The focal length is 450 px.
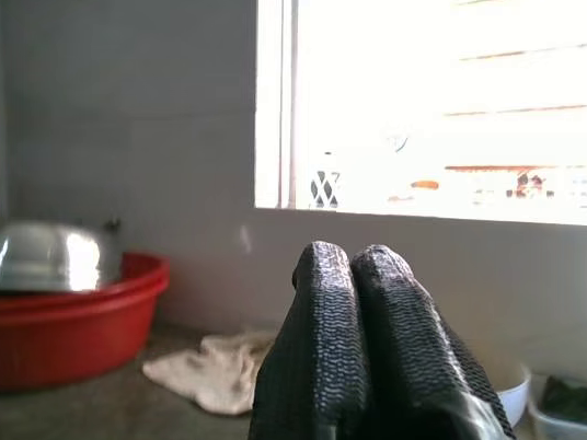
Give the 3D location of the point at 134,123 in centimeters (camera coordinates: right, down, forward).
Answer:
(-26.8, -16.3, 75.9)

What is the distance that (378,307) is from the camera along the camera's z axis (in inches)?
2.82

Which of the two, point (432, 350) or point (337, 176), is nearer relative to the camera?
point (432, 350)

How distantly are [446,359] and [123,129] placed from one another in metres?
0.792

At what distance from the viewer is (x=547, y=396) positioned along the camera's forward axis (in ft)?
1.319

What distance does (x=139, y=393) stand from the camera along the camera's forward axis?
480 mm

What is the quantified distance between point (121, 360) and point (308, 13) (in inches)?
22.93

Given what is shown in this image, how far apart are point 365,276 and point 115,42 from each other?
818 millimetres

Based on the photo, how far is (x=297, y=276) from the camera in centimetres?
8.6

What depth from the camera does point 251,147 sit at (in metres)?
0.647

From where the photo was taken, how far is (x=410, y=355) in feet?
0.200

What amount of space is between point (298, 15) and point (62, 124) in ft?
1.540

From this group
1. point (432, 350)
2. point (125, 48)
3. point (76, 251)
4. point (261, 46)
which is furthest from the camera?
point (125, 48)

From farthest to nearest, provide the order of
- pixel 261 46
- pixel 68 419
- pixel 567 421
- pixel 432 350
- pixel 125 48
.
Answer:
pixel 125 48 → pixel 261 46 → pixel 68 419 → pixel 567 421 → pixel 432 350

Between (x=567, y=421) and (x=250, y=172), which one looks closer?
(x=567, y=421)

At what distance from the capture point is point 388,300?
7.1cm

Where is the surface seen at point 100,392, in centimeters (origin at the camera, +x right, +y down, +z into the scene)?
(-20.7, 18.5, 48.4)

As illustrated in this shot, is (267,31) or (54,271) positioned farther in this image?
(267,31)

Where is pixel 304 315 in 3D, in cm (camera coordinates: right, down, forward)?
(0.2, 1.5, 6.8)

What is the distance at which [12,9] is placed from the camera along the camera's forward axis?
87.8 centimetres

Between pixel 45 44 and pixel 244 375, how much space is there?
0.726 meters

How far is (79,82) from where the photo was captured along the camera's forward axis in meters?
0.804

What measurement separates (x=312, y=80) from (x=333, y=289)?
0.705 metres
